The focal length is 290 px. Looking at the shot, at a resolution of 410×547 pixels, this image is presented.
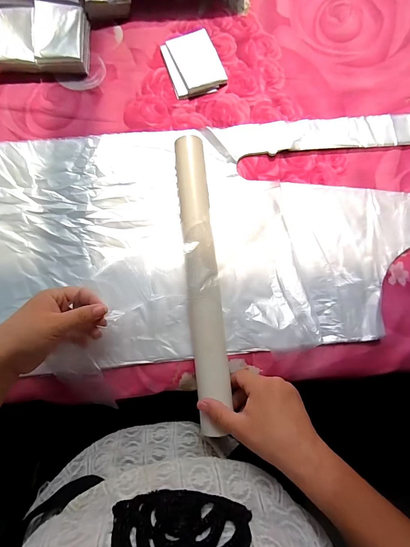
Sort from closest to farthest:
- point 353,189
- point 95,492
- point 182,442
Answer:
point 95,492 < point 182,442 < point 353,189

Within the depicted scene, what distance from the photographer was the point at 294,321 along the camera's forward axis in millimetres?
336

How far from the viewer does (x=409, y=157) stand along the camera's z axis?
411 millimetres

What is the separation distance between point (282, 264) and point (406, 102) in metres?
0.317

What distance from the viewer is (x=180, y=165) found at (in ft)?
1.212

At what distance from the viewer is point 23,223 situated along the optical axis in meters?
0.370

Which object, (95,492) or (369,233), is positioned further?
(369,233)

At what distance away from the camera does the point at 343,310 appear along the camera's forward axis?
14.55 inches

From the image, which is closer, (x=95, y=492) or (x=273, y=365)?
(x=95, y=492)

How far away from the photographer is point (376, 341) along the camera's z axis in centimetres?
36.5

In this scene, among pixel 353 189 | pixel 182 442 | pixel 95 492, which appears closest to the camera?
pixel 95 492

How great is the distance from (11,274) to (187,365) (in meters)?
0.251

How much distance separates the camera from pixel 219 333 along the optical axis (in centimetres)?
34.1

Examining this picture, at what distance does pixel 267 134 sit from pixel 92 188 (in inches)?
10.04

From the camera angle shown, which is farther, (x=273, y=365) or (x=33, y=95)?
(x=33, y=95)

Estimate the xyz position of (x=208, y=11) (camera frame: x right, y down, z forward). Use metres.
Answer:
(0.005, -0.393, 0.433)

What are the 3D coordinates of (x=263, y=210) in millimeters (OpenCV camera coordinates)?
(78, -83, 382)

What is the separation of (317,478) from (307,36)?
572mm

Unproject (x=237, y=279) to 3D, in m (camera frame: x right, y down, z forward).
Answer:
(0.041, 0.008, 0.364)

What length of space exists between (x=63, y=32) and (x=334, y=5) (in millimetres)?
402

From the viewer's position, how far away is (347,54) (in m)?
0.432

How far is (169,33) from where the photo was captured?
0.428 meters

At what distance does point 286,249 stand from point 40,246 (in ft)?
1.042
